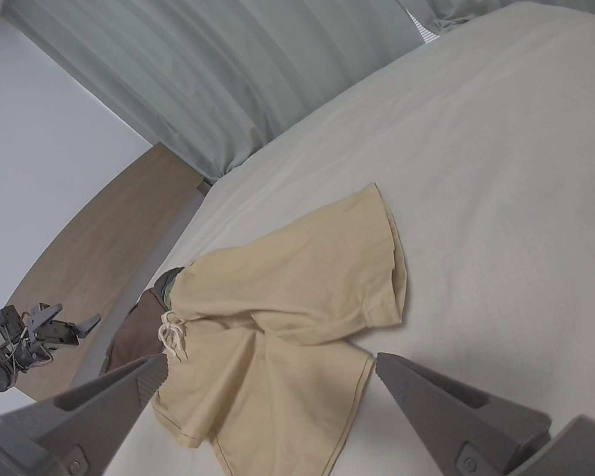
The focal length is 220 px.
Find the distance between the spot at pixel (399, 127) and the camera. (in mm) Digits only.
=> 384
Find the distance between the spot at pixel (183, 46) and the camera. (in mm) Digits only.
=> 816
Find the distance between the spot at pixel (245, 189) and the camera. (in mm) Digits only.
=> 800
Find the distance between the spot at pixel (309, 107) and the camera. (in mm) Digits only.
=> 1036
